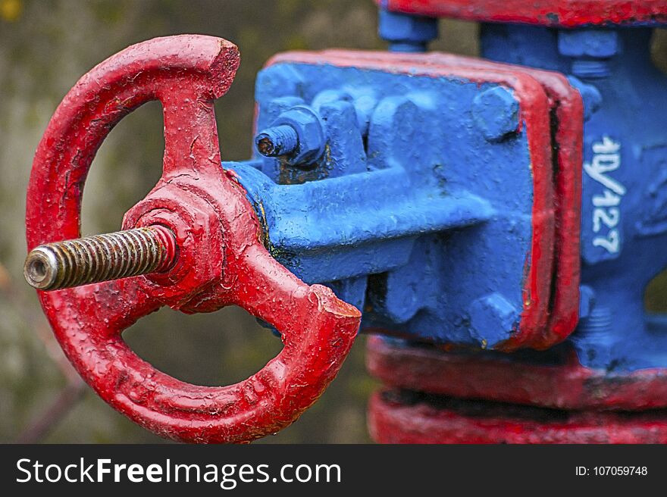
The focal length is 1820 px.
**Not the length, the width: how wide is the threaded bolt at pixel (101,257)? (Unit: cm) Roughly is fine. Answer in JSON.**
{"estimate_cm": 2}

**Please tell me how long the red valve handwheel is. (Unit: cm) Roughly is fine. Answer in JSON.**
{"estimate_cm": 18}

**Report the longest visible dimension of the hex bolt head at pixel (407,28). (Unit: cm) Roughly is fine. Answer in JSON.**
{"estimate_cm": 3}

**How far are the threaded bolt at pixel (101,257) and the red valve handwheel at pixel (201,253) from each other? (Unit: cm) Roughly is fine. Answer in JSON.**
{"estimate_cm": 5}

